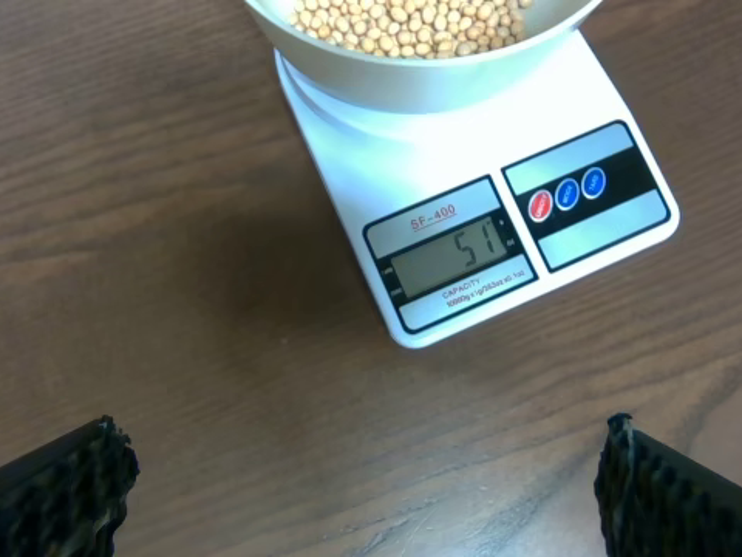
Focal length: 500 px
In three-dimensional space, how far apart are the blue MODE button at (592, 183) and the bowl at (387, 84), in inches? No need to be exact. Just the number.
5
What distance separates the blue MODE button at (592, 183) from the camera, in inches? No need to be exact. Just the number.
9
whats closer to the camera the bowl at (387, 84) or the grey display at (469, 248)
bowl
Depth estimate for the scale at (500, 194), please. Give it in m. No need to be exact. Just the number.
0.24
